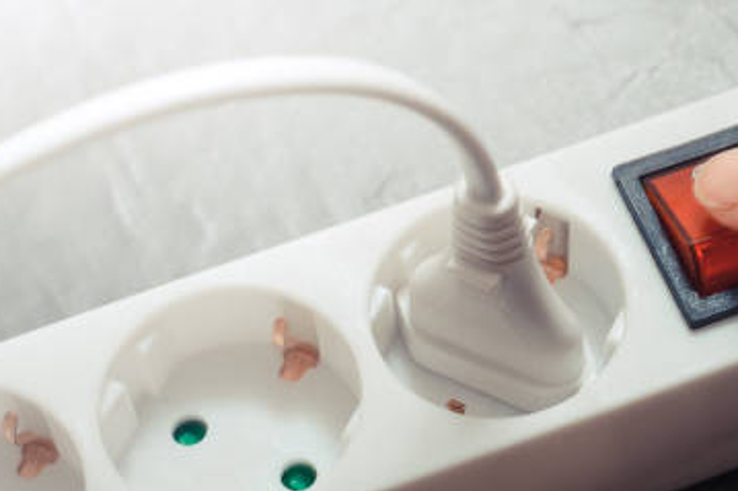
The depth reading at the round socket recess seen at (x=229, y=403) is 31.2 cm.
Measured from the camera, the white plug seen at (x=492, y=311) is 29.6 cm away.
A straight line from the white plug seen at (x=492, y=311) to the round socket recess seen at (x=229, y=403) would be 4.8 cm long.
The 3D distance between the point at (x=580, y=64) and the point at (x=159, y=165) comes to 7.9 cm.
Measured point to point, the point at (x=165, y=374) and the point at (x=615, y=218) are 7.5 cm apart.
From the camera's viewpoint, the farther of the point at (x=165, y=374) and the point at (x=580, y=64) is the point at (x=580, y=64).
